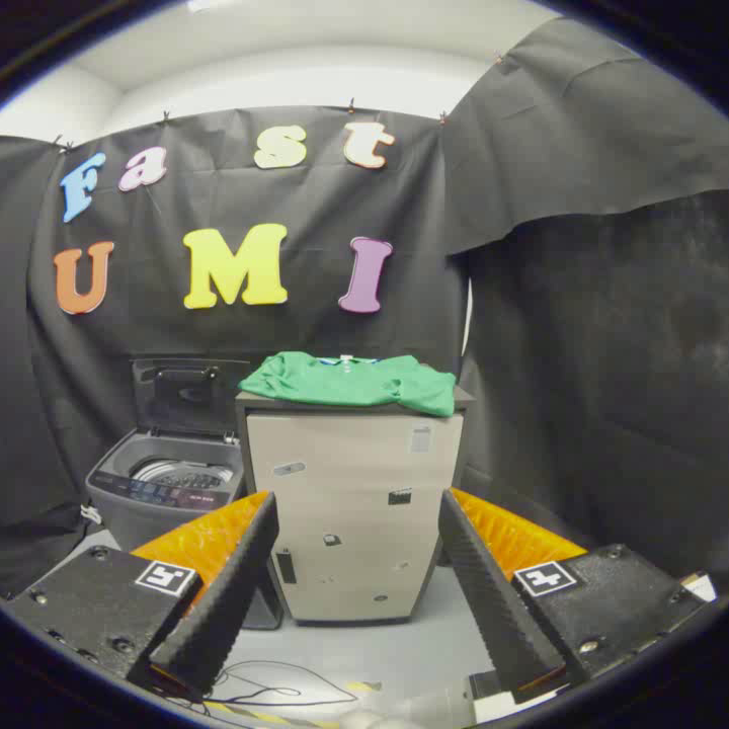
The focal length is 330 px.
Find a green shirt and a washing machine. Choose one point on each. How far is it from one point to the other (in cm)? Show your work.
Green shirt: at (299, 378), depth ≈ 54.7 cm
Washing machine: at (164, 477), depth ≈ 69.0 cm
Offset across the image ≈ 51.6 cm
Depth offset = 69.0 − 54.7 = 14.3 cm
Distance = √(offset across the image² + depth offset²) = √(51.6² + 14.3²) = 53.5 cm
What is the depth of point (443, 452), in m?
0.528
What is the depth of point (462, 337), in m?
1.077
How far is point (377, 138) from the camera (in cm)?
91.0
